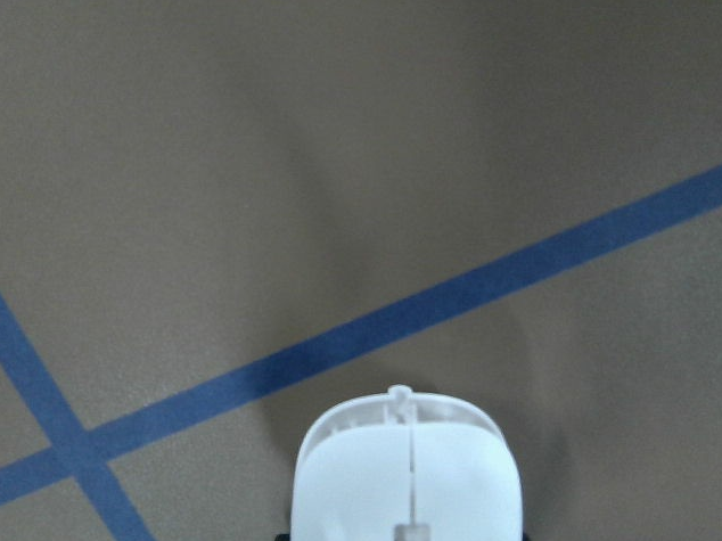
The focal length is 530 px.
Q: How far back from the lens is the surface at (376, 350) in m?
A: 0.144 m.
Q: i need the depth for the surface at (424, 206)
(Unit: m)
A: 0.134 m.
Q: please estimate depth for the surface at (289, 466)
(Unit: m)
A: 0.151 m.
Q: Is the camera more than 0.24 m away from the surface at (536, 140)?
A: No.
